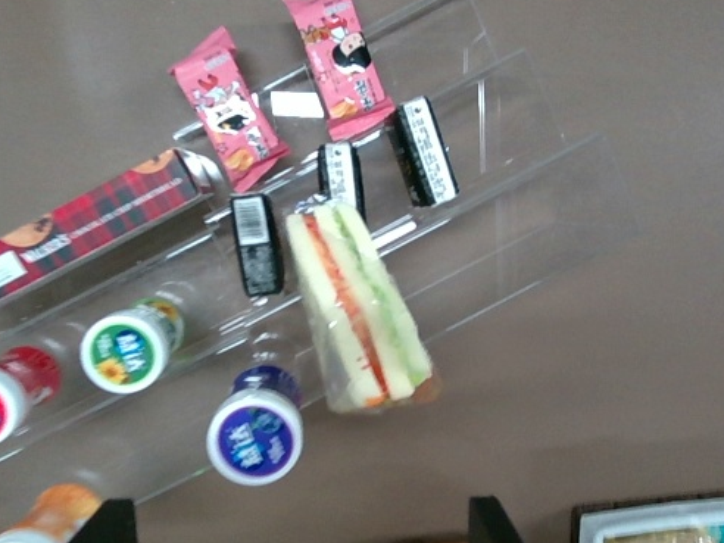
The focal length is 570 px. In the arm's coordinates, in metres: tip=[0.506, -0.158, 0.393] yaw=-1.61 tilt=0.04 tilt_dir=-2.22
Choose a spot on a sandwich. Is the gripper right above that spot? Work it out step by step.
Sandwich: pixel (374, 359)
Spot straight below the gripper: (318, 344)
Gap right in the picture ≈ 0.032 m
Gap up in the picture ≈ -0.001 m
Picture right, in the arm's axes = (cos(yaw), sin(yaw)) = (cos(-1.61), sin(-1.61)) = (-0.039, -0.999)
Picture up, in the arm's axes = (-sin(yaw), cos(yaw)) = (0.999, -0.039)
Move = gap right · picture right + gap up · picture up = 0.032 · (-0.039, -0.999) + (-0.001) · (0.999, -0.039) = (-0.002, -0.032) m
Target = tip + move = (0.506, -0.158) + (-0.002, -0.032) = (0.504, -0.190) m
Distance to move = √((-0.002)² + (-0.032)²) = 0.032 m
Lined up (within 0.02 m)? 0.032 ≥ 0.02, so no
